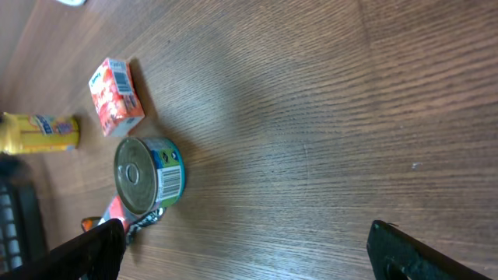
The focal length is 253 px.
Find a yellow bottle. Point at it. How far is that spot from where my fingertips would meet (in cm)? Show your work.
Where the fingertips would meet: at (246, 231), depth ≈ 9.5 cm
Yellow bottle: at (39, 134), depth ≈ 35.6 cm
Forward = object depth - fingertip depth = 35.6 - 9.5 = 26.1 cm
Right of the fingertips ≈ -29.5 cm
Down from the fingertips ≈ -4.2 cm
Distance = √(forward² + right² + down²) = √(26.1² + (-29.5)² + (-4.2)²) = 39.6 cm
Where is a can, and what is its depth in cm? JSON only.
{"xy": [148, 175], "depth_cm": 22.8}
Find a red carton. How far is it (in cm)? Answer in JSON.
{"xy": [117, 95], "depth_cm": 26.1}
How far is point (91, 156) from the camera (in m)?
0.378
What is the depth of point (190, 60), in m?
0.228
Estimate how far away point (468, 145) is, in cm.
11.6
